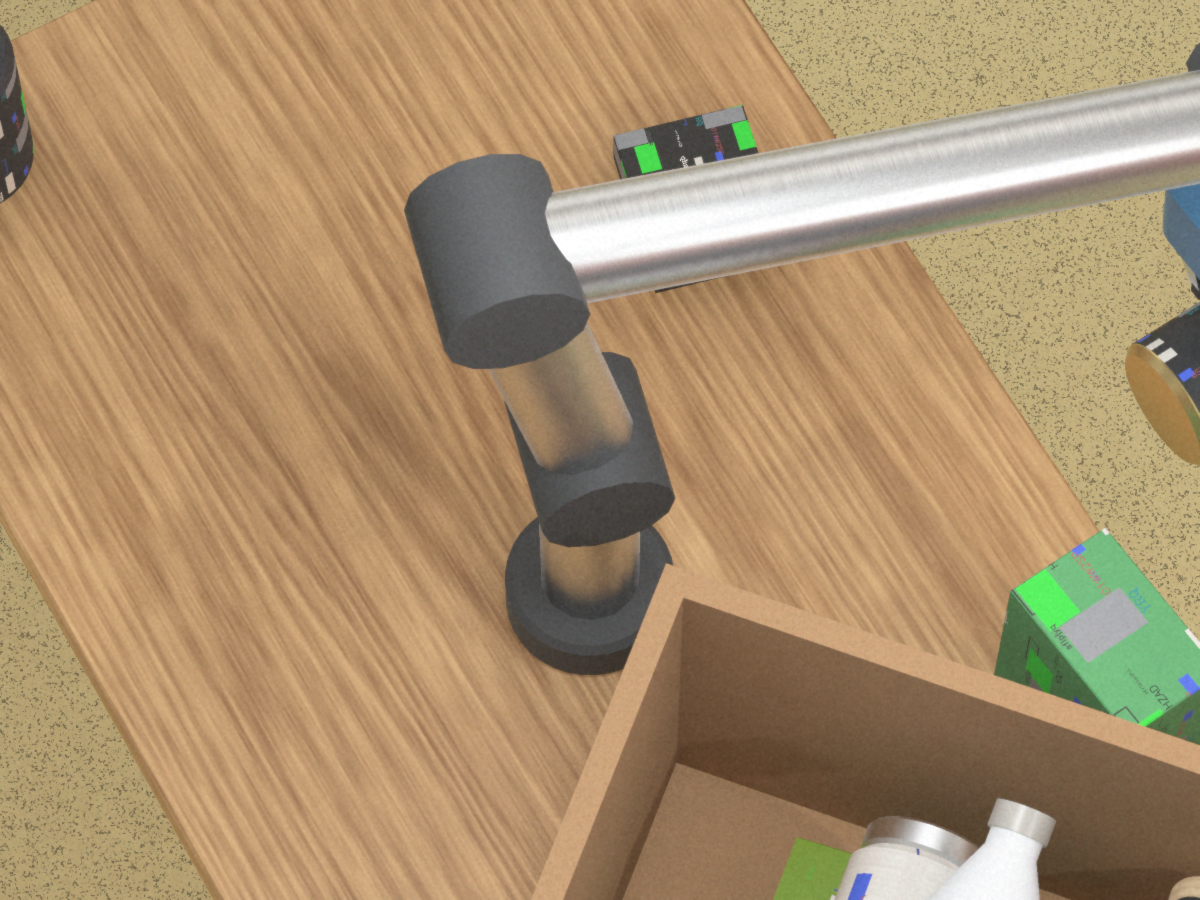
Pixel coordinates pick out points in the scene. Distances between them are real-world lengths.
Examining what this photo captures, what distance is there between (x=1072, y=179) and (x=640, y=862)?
18.76 inches

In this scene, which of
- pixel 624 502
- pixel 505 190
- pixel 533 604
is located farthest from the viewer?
pixel 533 604

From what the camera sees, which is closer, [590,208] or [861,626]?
[590,208]

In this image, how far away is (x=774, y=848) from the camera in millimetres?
2516

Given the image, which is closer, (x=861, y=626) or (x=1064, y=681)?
(x=1064, y=681)

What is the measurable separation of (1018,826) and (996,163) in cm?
31.7

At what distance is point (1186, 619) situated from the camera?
10.726 ft

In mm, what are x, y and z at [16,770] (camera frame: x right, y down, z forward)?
(-387, 213, 3222)

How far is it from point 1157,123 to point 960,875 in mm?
366

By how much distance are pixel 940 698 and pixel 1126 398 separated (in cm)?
103.6

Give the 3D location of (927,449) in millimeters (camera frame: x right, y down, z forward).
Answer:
(177, 0, 2617)

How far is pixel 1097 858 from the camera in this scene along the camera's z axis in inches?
96.13

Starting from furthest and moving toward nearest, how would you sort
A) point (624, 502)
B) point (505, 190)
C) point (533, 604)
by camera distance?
point (533, 604)
point (624, 502)
point (505, 190)

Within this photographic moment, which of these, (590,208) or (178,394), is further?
(178,394)

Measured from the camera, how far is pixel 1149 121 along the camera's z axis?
2248 millimetres

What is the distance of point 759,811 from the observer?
252.5 centimetres

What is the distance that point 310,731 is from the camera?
2.55 m

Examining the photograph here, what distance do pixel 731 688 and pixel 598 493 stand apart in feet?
0.42

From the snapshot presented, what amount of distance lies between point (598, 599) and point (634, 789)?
146 millimetres

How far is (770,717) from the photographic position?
7.987ft

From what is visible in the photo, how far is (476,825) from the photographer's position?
8.284 ft

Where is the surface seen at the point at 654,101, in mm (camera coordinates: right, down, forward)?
(30, -195, 2708)

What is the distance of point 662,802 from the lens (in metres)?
2.53
